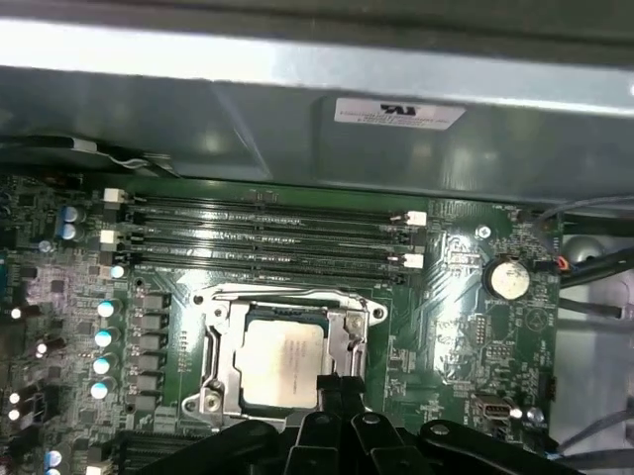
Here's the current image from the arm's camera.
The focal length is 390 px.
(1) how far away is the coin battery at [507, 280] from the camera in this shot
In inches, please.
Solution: 8.0 inches.
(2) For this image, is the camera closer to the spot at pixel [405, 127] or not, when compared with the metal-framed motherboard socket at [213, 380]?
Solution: Yes.
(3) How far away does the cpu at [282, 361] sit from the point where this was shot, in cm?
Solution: 19.9 centimetres.
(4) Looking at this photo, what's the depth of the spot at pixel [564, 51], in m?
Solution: 0.060 metres.
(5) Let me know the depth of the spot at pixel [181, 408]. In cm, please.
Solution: 20.5 centimetres.
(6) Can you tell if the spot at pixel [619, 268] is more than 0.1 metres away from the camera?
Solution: Yes.
